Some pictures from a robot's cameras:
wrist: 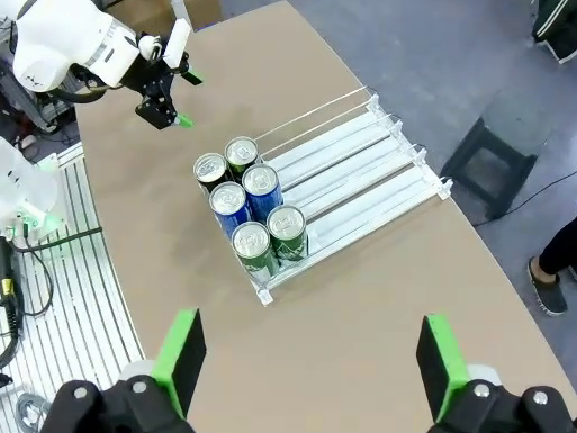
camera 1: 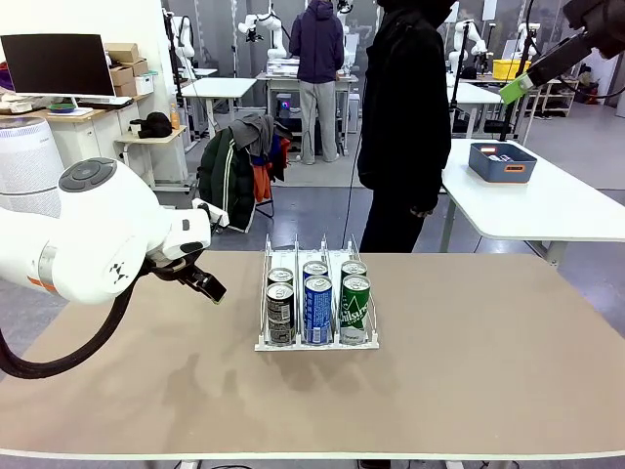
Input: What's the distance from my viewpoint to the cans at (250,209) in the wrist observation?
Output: about 592 mm
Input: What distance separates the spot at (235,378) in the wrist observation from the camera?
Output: about 594 mm
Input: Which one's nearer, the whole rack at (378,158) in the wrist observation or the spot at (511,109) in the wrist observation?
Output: the whole rack at (378,158) in the wrist observation
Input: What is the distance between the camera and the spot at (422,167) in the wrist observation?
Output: about 709 mm
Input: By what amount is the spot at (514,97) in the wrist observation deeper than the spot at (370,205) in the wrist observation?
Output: about 644 mm
